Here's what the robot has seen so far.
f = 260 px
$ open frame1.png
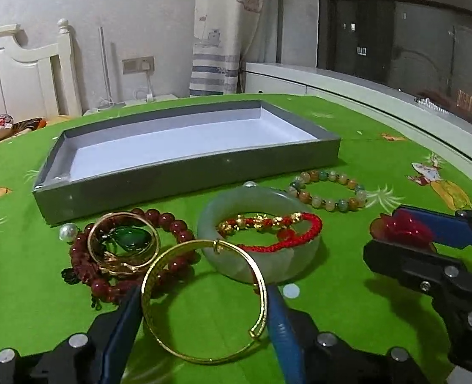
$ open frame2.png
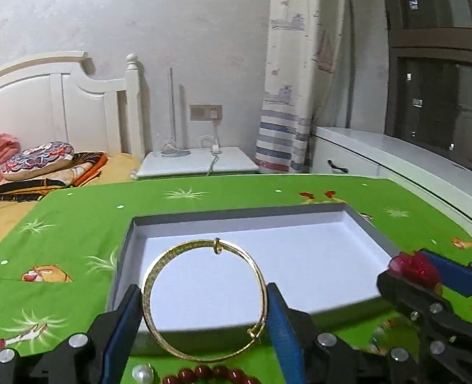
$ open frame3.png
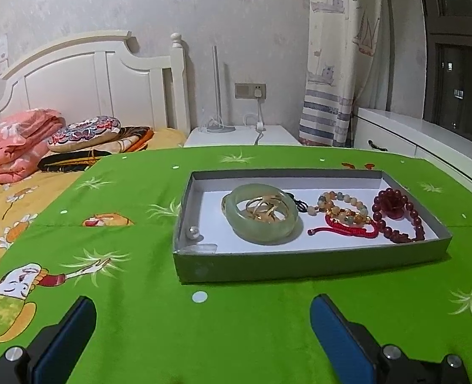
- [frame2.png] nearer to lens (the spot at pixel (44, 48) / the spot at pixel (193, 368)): the spot at pixel (193, 368)
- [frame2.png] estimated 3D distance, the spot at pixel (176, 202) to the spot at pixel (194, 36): 1212 millimetres
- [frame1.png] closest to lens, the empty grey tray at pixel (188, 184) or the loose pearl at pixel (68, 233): the loose pearl
